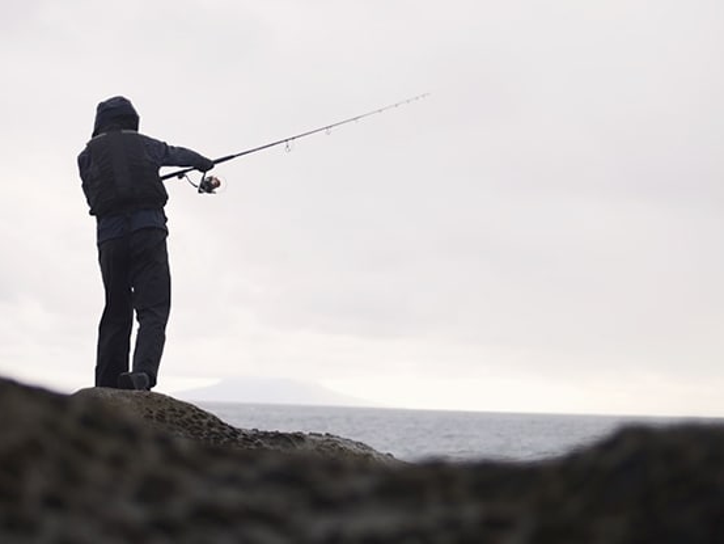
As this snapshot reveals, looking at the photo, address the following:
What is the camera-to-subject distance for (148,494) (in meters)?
2.11

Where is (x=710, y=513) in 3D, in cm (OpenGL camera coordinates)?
(66, -45, -210)

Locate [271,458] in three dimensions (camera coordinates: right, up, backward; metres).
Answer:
(-0.20, -0.41, -2.41)

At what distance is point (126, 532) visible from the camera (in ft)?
6.50

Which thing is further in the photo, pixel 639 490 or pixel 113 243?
pixel 113 243

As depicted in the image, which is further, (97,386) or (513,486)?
(97,386)

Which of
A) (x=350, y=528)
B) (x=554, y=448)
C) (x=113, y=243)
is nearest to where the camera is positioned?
(x=350, y=528)

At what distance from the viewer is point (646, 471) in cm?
217

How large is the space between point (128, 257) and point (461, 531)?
321 inches

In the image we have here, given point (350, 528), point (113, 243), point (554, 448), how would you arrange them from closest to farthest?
point (350, 528) → point (113, 243) → point (554, 448)

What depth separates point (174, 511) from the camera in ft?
6.86

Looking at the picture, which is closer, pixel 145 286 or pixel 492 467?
pixel 492 467

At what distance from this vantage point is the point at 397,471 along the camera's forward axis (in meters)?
2.36

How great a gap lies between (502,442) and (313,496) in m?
78.4

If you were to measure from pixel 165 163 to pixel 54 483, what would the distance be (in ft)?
26.7

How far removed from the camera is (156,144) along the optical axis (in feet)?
32.1

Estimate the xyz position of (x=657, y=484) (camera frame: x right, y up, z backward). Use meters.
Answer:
(0.57, -0.41, -2.14)

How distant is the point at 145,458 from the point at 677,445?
1.08 metres

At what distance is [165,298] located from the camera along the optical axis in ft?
32.6

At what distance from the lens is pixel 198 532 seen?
2052mm

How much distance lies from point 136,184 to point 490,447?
5728cm

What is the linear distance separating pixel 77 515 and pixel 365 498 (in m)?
0.58

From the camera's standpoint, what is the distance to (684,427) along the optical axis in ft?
7.60
